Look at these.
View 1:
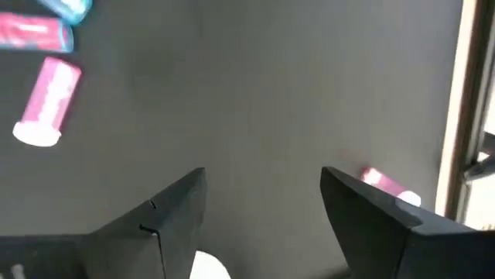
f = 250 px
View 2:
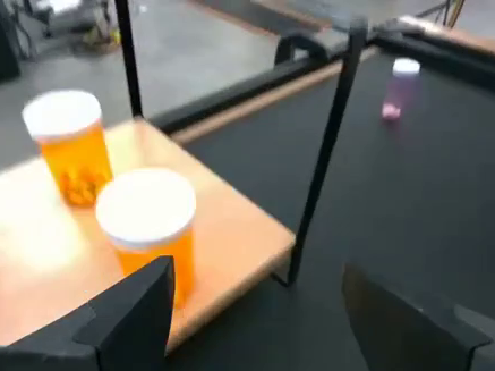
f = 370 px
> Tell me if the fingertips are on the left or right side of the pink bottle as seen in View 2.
left
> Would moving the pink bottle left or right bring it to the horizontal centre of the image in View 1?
right
